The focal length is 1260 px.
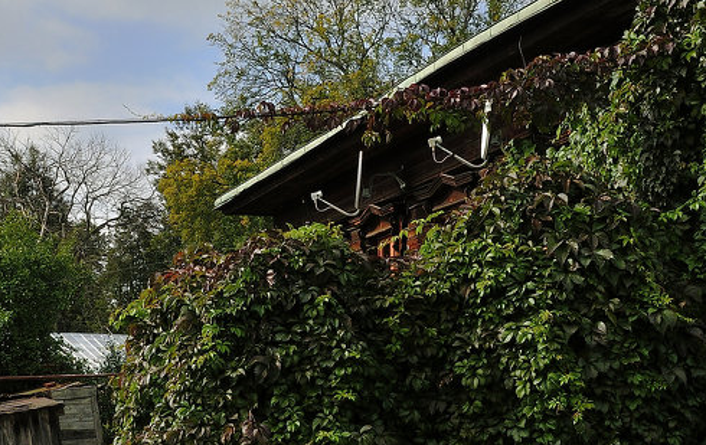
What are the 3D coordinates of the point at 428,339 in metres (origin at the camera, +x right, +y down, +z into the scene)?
(0.44, 0.68, 7.32)

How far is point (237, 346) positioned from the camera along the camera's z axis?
7.10 m

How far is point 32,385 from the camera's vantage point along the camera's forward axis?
25805 millimetres

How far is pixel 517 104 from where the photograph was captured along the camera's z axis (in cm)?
923

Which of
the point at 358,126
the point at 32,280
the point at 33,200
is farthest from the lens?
the point at 33,200

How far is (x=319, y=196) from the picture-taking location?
14.8 m

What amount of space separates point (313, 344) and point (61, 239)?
130 ft

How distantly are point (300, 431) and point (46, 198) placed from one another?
4348 cm

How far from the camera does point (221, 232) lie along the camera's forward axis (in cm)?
3838

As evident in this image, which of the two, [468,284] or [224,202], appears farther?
[224,202]

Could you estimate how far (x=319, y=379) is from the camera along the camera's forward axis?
22.9 feet

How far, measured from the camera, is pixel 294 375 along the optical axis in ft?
23.0

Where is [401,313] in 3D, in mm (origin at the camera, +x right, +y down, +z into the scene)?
(278, 527, 7337)

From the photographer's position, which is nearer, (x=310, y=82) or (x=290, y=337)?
(x=290, y=337)

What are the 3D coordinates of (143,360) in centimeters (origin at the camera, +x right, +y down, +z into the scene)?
(-131, 86, 784)

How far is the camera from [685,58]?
321 inches

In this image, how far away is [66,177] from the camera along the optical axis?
49.3 metres

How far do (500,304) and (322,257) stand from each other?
1062 mm

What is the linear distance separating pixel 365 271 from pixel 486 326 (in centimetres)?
83

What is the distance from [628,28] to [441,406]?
3.11 metres

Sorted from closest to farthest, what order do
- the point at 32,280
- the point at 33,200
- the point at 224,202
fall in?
the point at 224,202, the point at 32,280, the point at 33,200

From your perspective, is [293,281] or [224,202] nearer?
[293,281]

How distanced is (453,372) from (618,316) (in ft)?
3.20
